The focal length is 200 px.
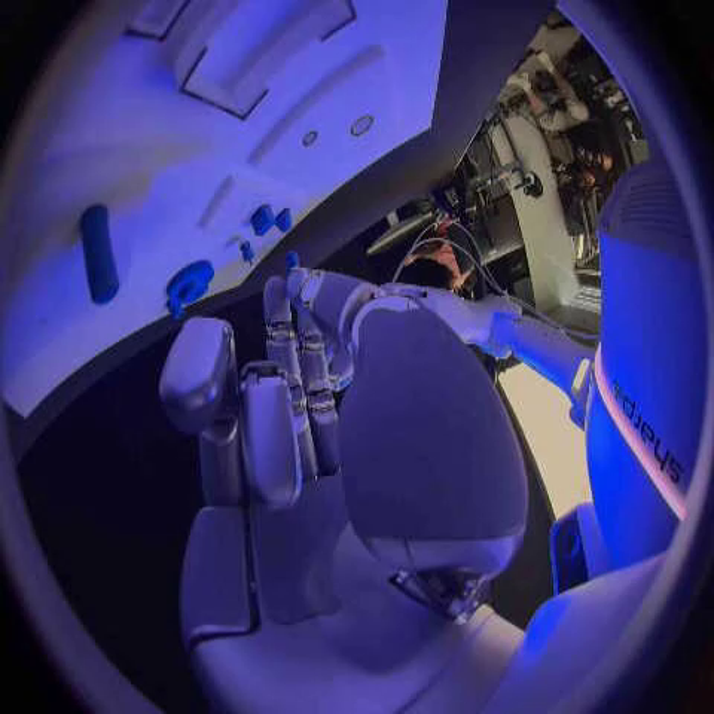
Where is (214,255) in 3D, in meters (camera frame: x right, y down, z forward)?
(-0.161, -0.096, 0.193)

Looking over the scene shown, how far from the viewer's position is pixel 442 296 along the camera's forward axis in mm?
342

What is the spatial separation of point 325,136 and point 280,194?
71 millimetres

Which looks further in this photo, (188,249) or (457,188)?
(457,188)

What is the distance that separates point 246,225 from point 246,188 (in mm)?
59

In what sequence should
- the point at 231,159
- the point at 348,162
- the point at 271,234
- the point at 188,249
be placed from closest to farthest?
the point at 231,159
the point at 188,249
the point at 348,162
the point at 271,234

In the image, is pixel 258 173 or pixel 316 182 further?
pixel 316 182

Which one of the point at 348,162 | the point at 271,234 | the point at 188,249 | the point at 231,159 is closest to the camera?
the point at 231,159

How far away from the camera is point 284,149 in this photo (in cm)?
11.8

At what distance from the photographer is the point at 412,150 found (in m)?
0.232

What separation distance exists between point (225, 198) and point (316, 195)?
13.3 cm

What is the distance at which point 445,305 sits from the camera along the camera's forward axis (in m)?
0.340

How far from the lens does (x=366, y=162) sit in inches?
8.33

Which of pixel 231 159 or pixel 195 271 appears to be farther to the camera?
pixel 195 271

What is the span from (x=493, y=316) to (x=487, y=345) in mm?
58

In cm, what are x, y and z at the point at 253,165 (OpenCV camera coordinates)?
(-7.5, -11.7, 11.6)

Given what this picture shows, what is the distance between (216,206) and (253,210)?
0.152ft

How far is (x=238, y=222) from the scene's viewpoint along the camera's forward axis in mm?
170

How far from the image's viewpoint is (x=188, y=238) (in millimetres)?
133

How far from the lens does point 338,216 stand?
37.0 cm

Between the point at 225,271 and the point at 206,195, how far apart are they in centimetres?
16.7

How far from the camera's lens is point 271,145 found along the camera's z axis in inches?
4.22

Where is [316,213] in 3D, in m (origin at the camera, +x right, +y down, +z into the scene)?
(-0.056, -0.185, 0.290)
